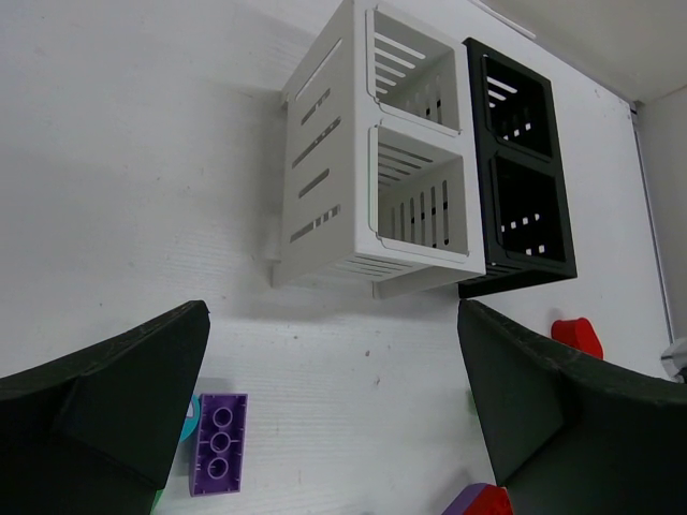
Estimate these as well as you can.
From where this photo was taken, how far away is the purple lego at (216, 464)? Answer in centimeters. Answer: 28.2 centimetres.
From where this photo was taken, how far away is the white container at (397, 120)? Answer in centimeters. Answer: 27.4 centimetres.
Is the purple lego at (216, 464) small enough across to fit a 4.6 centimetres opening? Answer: Yes.
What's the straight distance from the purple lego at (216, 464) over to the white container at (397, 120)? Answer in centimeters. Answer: 25.9 centimetres.
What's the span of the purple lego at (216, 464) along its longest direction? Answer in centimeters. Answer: 6.3 centimetres.
